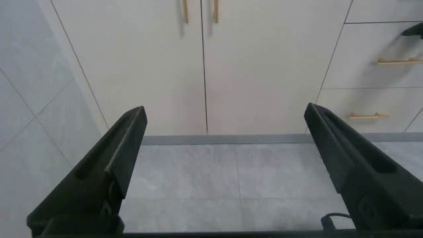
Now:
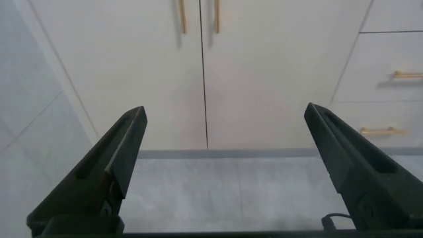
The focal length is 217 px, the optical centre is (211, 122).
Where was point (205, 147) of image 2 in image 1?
[205, 132]
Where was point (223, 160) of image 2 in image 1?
[222, 146]
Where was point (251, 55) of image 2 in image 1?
[247, 43]
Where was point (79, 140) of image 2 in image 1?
[88, 125]
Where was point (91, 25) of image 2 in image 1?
[102, 16]
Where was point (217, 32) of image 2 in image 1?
[216, 22]
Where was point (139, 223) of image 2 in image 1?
[144, 202]
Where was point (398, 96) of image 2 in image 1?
[382, 83]
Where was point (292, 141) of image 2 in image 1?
[286, 127]
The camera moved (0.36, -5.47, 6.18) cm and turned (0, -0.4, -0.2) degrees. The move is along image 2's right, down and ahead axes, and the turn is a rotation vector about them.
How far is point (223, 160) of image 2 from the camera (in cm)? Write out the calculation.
Match in image 1: (222, 146)
Lens distortion: small
Corrected for the turn = (222, 146) rotated by (0, 0.4, 0.2) degrees = (223, 146)
Parallax in y = 146 − 160 = -14 px
Pixels from centre = 146 − 122 = 24 px
Depth = (focal length × move down − pixels from centre × move ahead) / parallax = (217 × (-5.47) − 24 × 6.18) / (-14) = (-1186.99 − 148.32) / (-14) = -1335.31 / (-14) = 95.4 cm
